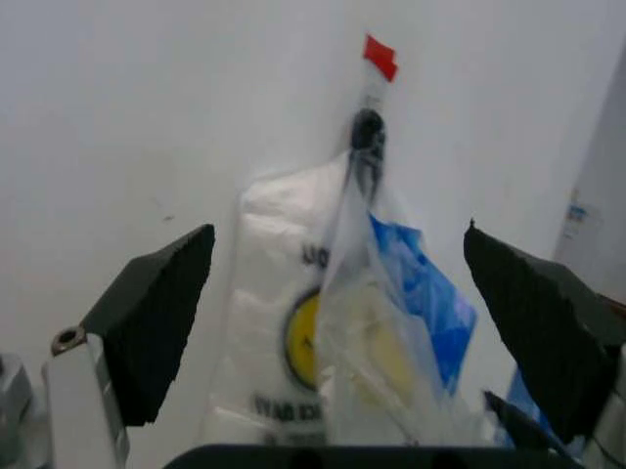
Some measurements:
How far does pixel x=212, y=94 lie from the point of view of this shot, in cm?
38.8cm.
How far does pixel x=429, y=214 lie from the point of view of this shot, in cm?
54.0cm.
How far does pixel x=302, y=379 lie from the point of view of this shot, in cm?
42.5cm.
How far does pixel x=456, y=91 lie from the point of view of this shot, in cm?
51.4cm.
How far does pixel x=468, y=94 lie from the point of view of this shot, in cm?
52.3cm.
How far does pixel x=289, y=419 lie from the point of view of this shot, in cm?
42.0cm.
